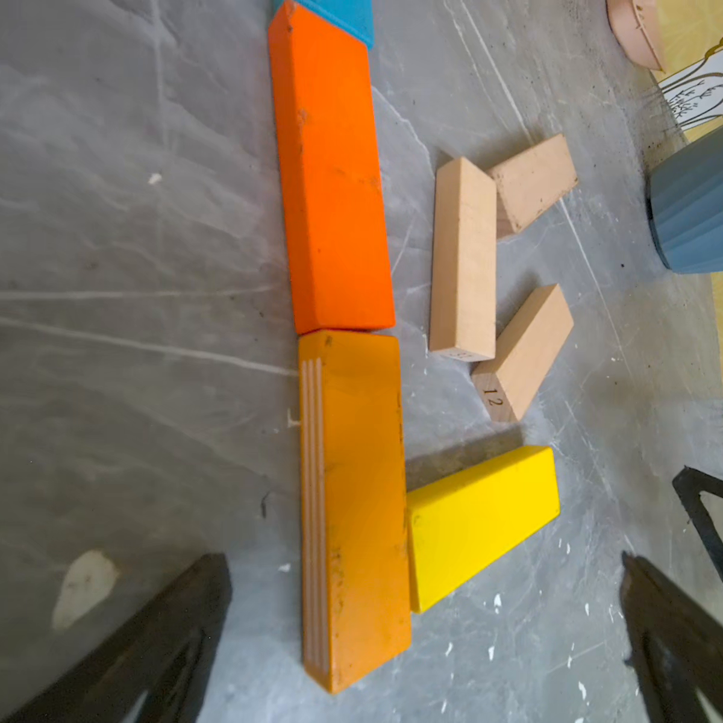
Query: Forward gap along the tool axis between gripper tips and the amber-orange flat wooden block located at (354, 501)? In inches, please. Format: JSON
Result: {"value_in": 0.8}
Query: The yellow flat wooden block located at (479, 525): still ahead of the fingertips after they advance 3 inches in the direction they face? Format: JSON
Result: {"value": false}
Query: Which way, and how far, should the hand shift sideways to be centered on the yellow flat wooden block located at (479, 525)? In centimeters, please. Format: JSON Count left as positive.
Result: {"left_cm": -2.3}
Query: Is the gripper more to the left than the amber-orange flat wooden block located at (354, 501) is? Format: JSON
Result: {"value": false}
